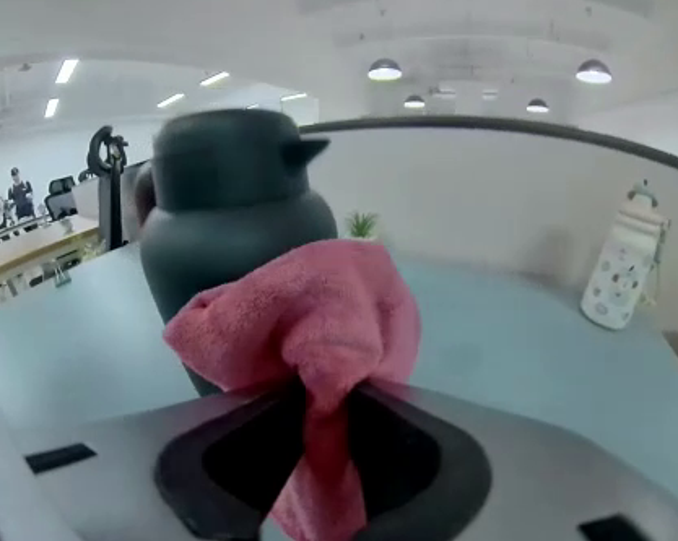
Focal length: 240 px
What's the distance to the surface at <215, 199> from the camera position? 107 millimetres
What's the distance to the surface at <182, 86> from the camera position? 4139 millimetres
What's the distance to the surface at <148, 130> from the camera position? 4981 millimetres
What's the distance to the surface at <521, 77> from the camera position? 3898 millimetres
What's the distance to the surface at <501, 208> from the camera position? 366 millimetres
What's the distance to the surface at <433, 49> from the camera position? 3798 millimetres
